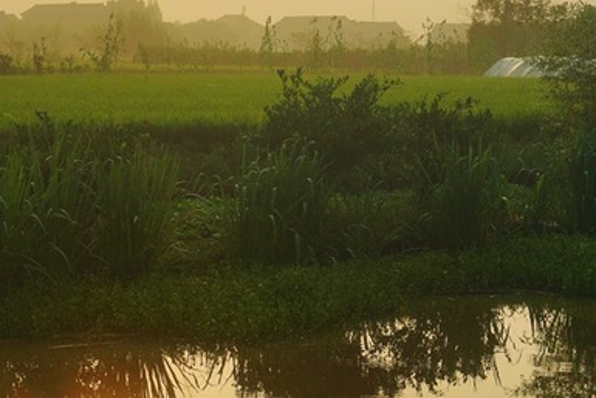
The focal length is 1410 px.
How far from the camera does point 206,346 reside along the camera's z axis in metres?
10.1

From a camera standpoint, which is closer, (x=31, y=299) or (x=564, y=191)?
(x=31, y=299)

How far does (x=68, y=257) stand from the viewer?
11.2 metres

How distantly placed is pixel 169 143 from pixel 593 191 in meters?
6.61

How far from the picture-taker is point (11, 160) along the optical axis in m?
11.0

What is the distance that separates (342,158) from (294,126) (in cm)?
65

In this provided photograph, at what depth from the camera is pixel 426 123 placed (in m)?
16.3

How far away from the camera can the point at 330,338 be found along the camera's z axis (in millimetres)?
10306

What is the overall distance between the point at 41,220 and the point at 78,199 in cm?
46

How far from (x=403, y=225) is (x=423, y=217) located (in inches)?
8.4

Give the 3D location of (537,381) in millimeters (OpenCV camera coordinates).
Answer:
(1569, 1194, 9130)

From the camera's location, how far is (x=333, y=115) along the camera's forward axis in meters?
15.7

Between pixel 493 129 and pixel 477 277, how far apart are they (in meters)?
6.52

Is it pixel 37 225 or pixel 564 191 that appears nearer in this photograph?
pixel 37 225

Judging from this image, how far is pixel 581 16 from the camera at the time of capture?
1702 centimetres

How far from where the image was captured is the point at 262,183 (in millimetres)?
12284

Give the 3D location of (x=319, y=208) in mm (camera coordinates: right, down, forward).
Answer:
(193, 83, 12483)

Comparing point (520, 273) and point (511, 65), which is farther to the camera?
point (511, 65)

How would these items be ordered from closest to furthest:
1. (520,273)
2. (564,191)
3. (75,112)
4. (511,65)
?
(520,273) < (564,191) < (75,112) < (511,65)

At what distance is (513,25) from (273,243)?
43277 mm

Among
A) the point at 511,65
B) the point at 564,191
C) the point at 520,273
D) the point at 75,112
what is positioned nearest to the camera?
the point at 520,273

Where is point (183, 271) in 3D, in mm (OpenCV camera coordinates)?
(-942, 602, 11694)

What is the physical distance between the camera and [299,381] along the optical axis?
9.15m
